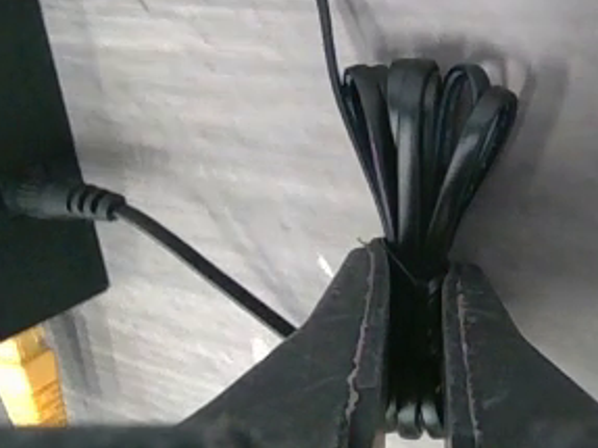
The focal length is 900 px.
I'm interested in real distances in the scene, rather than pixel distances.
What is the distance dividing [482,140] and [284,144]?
4.3cm

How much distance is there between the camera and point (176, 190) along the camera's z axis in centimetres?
18.4

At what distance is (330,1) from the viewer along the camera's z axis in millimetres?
146

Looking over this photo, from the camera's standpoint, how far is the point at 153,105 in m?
0.179

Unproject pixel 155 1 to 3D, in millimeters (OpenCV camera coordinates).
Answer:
(-26, -41, 169)

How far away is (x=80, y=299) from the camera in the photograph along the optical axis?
0.203 meters

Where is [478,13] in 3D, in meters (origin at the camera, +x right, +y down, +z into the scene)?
(0.027, -0.031, 0.131)

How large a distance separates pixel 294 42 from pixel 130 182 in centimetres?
5.5

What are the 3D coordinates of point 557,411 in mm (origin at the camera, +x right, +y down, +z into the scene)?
(24, 18, 83)

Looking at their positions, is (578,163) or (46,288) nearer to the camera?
(578,163)

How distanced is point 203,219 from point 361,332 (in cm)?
7.9

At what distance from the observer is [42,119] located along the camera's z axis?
190 millimetres

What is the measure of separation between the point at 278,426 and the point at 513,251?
71 mm

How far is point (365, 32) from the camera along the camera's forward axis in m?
0.144

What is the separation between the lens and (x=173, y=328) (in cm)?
20.0

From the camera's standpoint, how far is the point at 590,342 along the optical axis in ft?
0.460

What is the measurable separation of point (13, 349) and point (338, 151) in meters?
0.090

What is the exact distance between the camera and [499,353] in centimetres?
10.0

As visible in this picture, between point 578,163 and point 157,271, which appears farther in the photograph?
point 157,271

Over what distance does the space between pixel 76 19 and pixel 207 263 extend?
0.054 m
